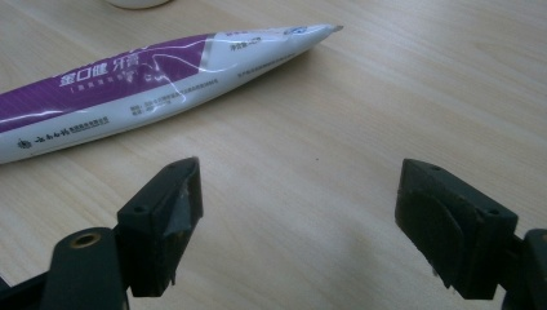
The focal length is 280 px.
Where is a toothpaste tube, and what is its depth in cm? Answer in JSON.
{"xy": [112, 96], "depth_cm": 13.6}
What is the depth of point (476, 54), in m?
0.180
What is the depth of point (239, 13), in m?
0.201
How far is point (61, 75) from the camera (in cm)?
13.6
